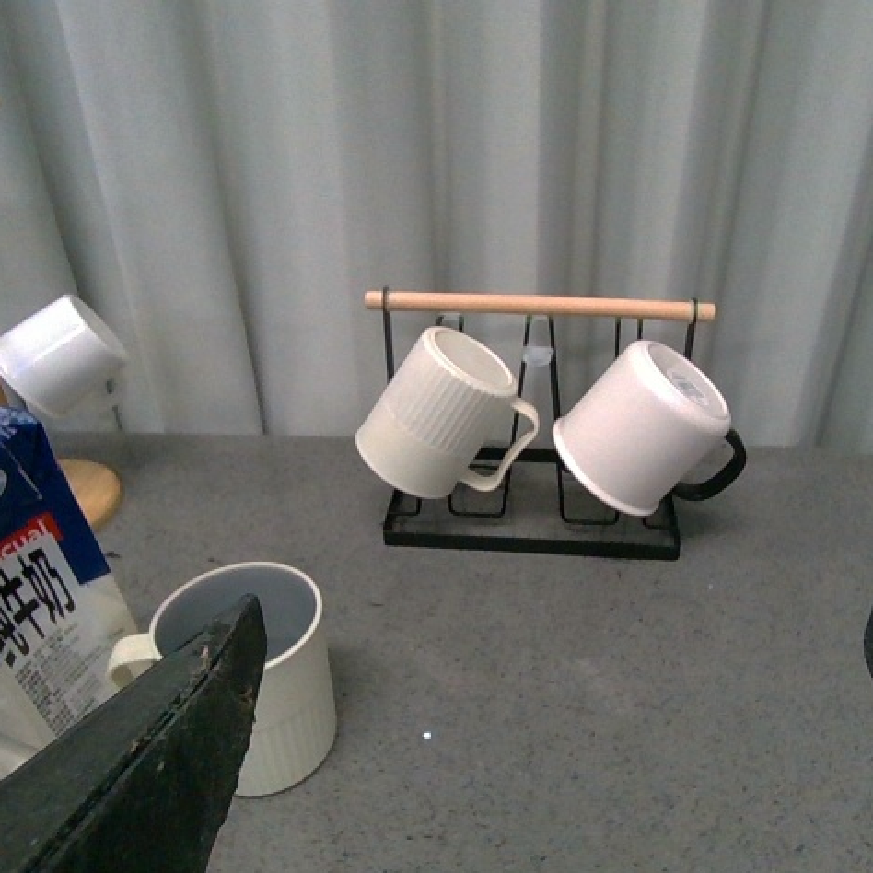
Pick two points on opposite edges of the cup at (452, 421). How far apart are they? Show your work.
Physical size ≈ 11.5 cm
Opposite edges: (405, 492), (497, 357)
Size in pixels = √((497 − 405)² + (492 − 357)²) = 163 px
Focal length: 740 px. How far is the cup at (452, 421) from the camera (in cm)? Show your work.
Depth = focal length × physical size / size in pixels = 740 × 11.5 / 163 = 52.2 cm
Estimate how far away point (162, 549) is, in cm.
56.1
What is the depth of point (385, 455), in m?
0.505
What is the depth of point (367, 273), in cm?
62.0
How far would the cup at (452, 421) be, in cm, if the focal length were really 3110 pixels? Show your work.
Depth = focal length × physical size / size in pixels = 3110 × 11.5 / 163 = 219.4 cm
